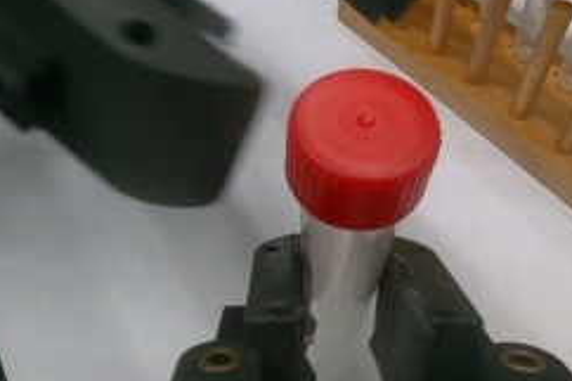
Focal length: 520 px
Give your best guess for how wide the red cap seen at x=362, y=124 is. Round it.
2 cm.

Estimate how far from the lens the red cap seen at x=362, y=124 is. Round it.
7 cm.

